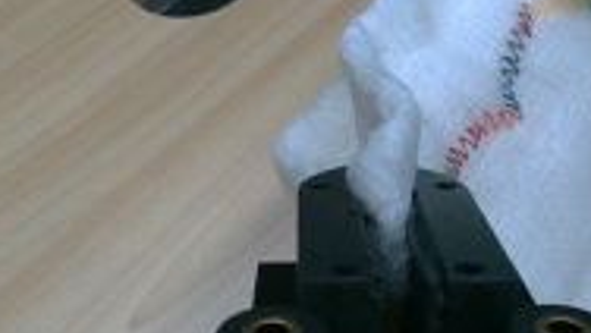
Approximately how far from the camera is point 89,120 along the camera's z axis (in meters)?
0.240

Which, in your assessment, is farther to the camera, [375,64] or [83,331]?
[83,331]

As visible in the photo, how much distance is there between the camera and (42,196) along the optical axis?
0.220m

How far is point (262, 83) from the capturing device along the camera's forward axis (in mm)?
249

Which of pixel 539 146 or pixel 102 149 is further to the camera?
pixel 102 149

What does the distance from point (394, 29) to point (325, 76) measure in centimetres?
13.0

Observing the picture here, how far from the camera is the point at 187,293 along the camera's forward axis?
0.639ft

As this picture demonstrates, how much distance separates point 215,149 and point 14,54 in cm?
9.2

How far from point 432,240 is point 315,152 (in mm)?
32

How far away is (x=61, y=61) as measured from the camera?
0.855ft

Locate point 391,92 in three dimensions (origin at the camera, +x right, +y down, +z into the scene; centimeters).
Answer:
(1.4, -1.1, 10.3)

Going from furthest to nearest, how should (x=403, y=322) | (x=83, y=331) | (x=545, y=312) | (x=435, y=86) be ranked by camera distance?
(x=83, y=331), (x=435, y=86), (x=403, y=322), (x=545, y=312)

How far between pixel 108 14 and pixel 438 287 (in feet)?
0.750

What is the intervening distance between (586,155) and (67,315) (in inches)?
5.63

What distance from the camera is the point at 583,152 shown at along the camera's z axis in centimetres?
12.2

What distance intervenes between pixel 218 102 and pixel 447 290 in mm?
177

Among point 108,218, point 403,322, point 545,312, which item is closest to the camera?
point 545,312

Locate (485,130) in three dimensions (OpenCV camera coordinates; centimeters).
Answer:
(3.2, -0.6, 11.4)

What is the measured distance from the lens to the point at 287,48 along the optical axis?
0.854 ft

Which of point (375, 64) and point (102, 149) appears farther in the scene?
point (102, 149)

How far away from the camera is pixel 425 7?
0.399 ft

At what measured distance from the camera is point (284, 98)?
0.244 m

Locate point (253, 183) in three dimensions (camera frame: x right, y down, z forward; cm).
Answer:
(-1.3, 0.6, 21.9)
